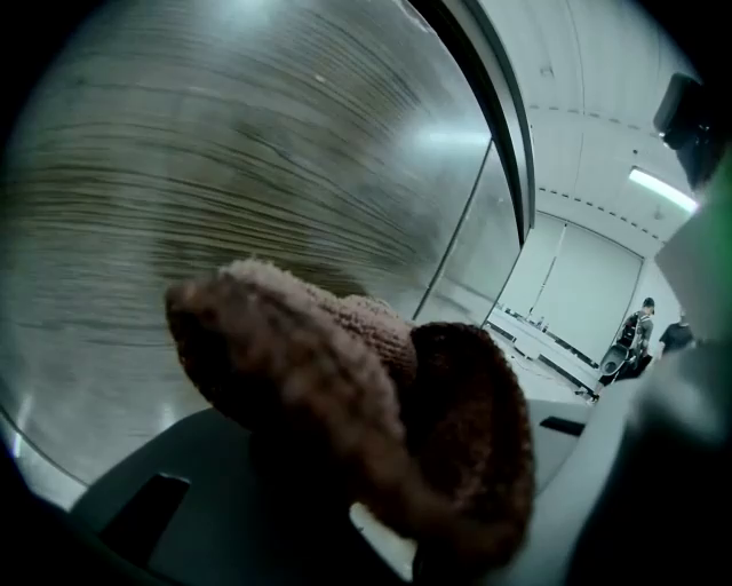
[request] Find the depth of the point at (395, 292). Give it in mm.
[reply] 117 mm
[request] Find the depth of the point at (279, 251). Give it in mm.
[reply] 61 mm
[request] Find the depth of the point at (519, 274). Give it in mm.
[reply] 2779 mm
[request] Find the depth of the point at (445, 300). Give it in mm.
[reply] 179 mm
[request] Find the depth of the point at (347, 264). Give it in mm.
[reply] 83 mm
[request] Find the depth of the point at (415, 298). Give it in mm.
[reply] 137 mm
